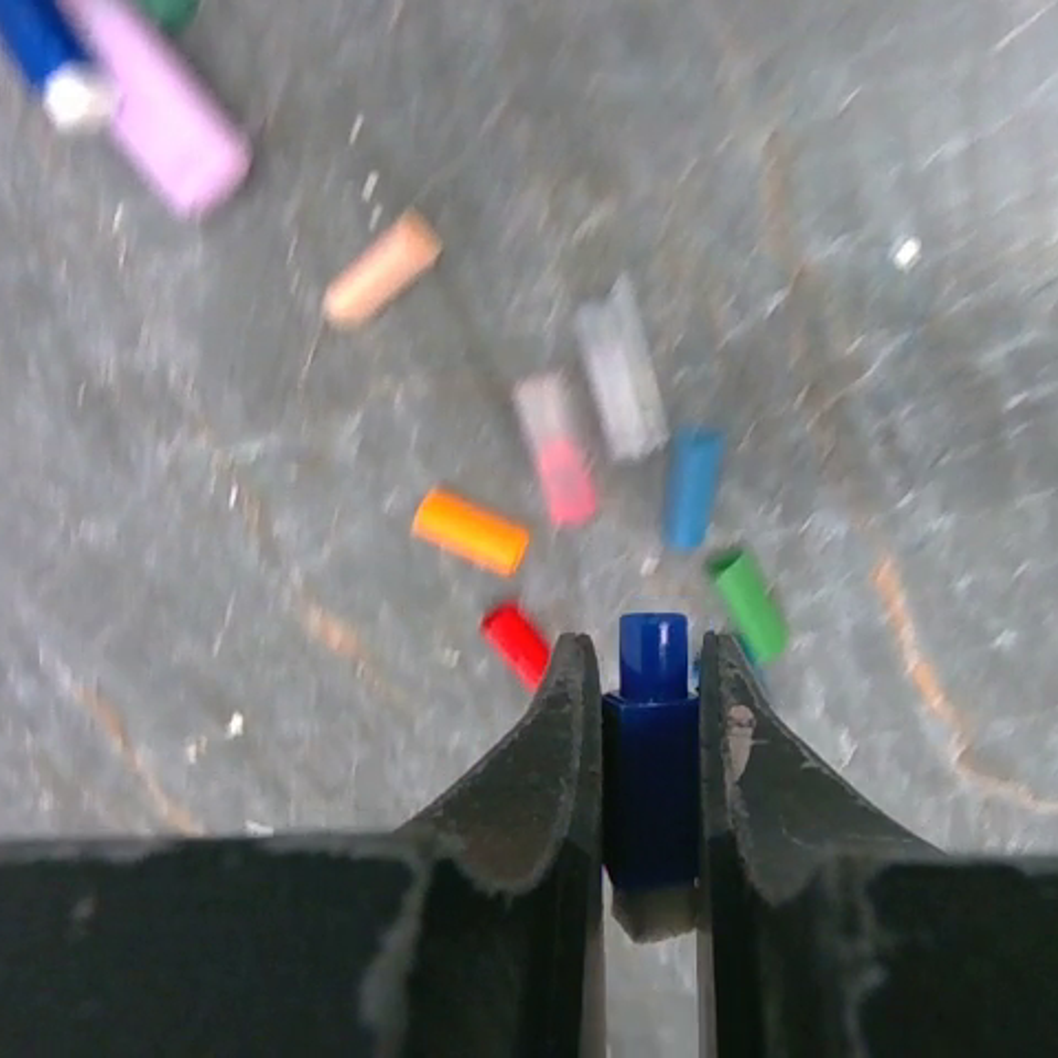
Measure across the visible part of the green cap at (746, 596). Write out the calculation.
Actual size ≈ 3.3 cm
Endpoints: (725, 554), (776, 656)
Apparent size = √((776 − 725)² + (656 − 554)²) = 114 px
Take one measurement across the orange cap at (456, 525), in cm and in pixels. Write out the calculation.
Actual size ≈ 3.1 cm
Endpoints: (420, 509), (522, 555)
Apparent size = √((522 − 420)² + (555 − 509)²) = 112 px
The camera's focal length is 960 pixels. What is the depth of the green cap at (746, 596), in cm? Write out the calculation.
Depth = focal length × actual size / apparent size = 960 × 3.3 / 114 = 27.8 cm
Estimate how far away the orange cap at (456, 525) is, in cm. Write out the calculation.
Depth = focal length × actual size / apparent size = 960 × 3.1 / 112 = 26.6 cm
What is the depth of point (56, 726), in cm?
32.9
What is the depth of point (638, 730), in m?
0.11
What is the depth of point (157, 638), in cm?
30.6
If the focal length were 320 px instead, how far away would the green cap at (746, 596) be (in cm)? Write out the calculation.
Depth = focal length × actual size / apparent size = 320 × 3.3 / 114 = 9.3 cm
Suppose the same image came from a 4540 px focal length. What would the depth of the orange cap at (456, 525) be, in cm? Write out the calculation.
Depth = focal length × actual size / apparent size = 4540 × 3.1 / 112 = 125.7 cm
